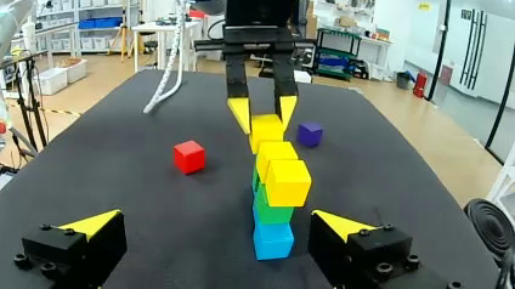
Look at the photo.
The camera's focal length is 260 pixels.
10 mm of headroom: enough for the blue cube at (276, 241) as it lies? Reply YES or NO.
NO.

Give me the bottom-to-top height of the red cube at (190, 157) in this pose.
Its top is 29 mm up.

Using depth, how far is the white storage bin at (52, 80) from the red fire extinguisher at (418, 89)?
About 5490 mm, straight-line.

